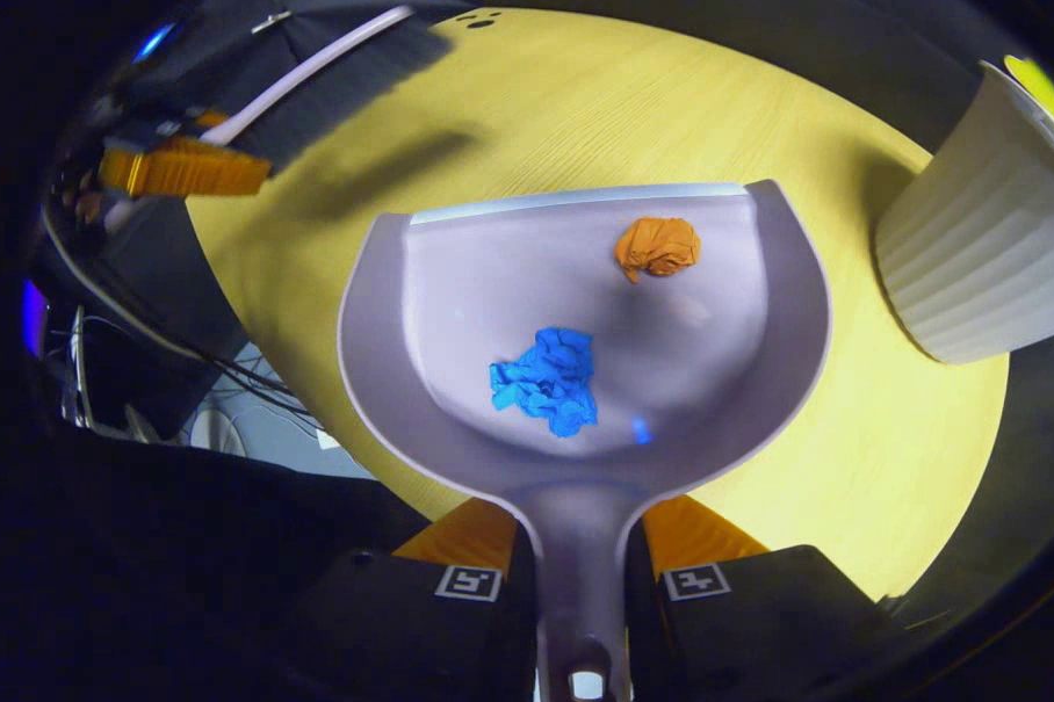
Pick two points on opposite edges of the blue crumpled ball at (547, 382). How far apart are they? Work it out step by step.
Actual span ≈ 4.3 cm
Edges: (490, 387), (590, 380)
Span in the image = √((590 - 490)² + (387 - 380)²) = 100 px
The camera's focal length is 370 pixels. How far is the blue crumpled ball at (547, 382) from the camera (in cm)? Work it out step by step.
Depth = focal length · actual span / span in the image = 370 · 4.3 / 100 = 15.9 cm
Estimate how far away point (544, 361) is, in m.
0.156
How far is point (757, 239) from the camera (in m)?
0.158
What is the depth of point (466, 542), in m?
0.086
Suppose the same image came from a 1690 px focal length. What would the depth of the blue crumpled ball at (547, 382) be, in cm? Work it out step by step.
Depth = focal length · actual span / span in the image = 1690 · 4.3 / 100 = 72.7 cm
